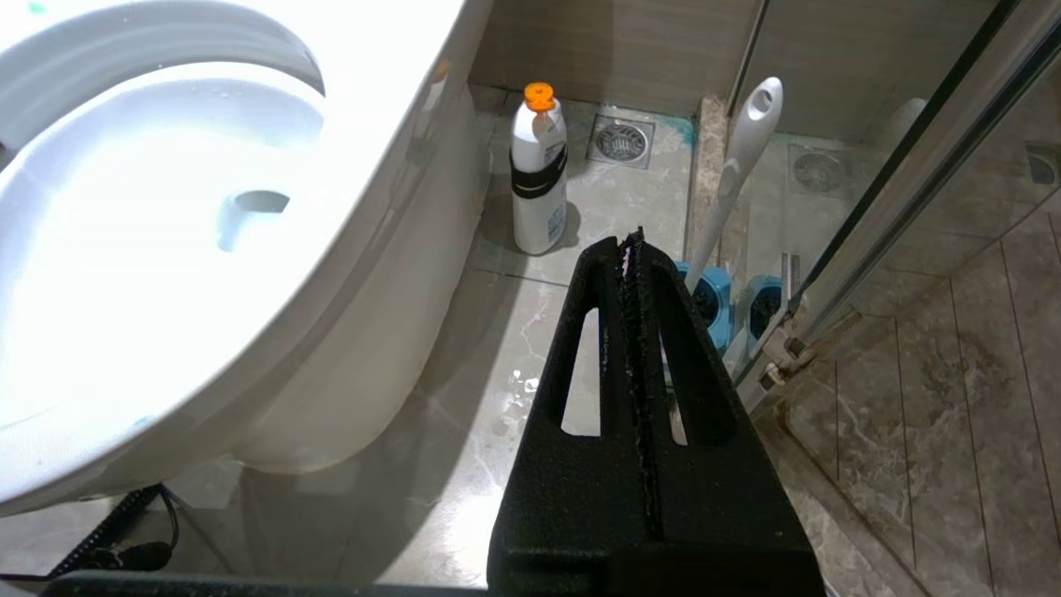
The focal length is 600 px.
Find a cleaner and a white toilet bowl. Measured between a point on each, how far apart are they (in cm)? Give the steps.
Cleaner: at (537, 176), depth ≈ 71.0 cm
White toilet bowl: at (138, 222), depth ≈ 55.7 cm
Difference in the image plane ≈ 37.1 cm
Depth difference = 71.0 − 55.7 = 15.3 cm
Straight-line distance = √(difference in the image plane² + depth difference²) = √(37.1² + 15.3²) = 40.1 cm
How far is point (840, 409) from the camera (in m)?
0.729
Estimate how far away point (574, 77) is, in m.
0.965
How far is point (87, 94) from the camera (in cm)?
52.5
